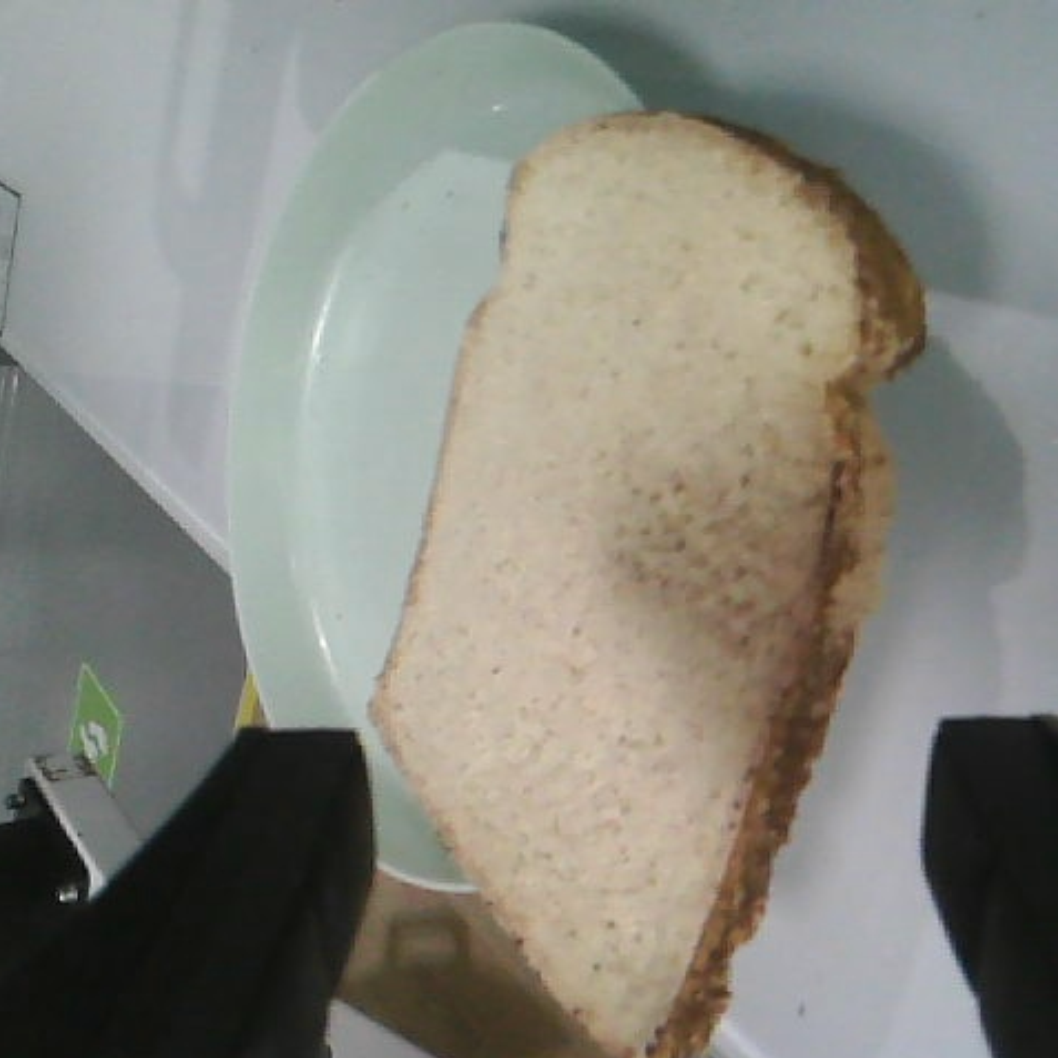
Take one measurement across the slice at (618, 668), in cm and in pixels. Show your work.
Actual size ≈ 13.8 cm
Edge pixels: (541, 978), (753, 135)
Size in the image = √((753 - 541)² + (978 - 135)²) = 869 px
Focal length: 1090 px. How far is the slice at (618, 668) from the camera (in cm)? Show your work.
Depth = focal length · actual size / size in the image = 1090 · 13.8 / 869 = 17.3 cm
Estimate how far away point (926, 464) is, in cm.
18.2
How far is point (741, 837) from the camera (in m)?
0.155
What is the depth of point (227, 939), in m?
0.088
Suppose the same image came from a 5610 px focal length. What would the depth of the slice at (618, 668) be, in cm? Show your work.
Depth = focal length · actual size / size in the image = 5610 · 13.8 / 869 = 89.1 cm
